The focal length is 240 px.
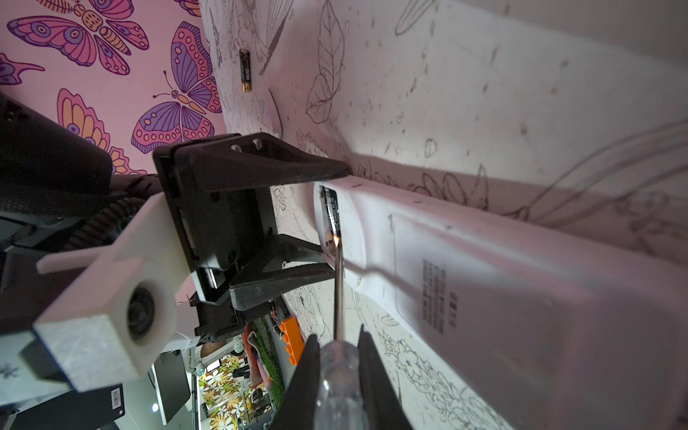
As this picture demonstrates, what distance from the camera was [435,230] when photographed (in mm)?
75

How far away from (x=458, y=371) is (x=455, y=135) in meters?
0.071

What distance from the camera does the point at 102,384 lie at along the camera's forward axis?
8.1cm

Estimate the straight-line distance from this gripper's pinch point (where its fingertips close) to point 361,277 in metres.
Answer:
0.037

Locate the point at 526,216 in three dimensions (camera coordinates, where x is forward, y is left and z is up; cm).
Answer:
(6.7, -5.2, -0.2)

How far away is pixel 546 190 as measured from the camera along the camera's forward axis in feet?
0.202

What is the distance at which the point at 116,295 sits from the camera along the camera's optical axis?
7.8cm

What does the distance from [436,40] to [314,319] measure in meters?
0.288

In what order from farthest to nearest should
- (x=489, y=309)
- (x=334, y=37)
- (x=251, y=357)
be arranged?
(x=251, y=357)
(x=334, y=37)
(x=489, y=309)

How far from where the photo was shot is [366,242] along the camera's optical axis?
0.112m

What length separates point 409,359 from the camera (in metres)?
0.135

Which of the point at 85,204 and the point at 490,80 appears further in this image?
the point at 85,204

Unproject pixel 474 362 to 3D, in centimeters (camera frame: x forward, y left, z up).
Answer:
(7.1, -4.0, -4.2)

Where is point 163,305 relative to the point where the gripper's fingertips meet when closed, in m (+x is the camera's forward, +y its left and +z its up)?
(0.007, 0.072, 0.013)

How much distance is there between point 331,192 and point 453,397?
0.355 feet

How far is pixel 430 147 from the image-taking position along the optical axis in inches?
3.51

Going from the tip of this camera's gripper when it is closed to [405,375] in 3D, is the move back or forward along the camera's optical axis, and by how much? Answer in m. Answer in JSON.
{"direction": "forward", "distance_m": 0.049}

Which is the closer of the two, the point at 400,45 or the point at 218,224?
the point at 400,45

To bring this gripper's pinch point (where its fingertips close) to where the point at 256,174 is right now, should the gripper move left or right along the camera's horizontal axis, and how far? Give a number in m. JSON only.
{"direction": "left", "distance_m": 0.042}

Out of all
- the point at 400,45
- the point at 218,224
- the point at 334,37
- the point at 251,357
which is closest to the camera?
the point at 400,45

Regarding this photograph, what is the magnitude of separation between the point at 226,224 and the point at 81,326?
8.6cm

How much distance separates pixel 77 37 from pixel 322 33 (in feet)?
2.162

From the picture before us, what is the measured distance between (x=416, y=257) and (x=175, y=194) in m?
0.136

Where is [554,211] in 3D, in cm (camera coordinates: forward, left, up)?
(6.1, -5.5, -0.1)

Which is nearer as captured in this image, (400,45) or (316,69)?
(400,45)

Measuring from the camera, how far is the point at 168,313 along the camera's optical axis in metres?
0.103

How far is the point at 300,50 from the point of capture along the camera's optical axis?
16.1 centimetres
